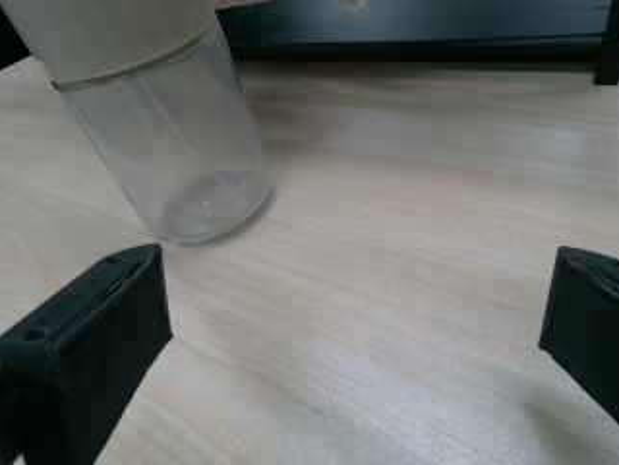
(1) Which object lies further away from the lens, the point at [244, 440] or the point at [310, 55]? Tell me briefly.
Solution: The point at [310, 55] is the farther one.
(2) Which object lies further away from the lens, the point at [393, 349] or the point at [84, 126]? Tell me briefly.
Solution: The point at [84, 126] is the farther one.
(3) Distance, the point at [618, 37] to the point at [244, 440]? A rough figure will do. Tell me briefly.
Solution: It comes to 23 cm.
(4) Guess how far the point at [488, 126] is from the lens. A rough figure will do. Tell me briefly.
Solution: The camera is 20 cm from the point at [488, 126].
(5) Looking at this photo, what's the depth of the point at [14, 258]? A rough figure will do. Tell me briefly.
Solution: That's 21 cm.
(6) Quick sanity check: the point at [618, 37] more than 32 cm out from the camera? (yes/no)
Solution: No.
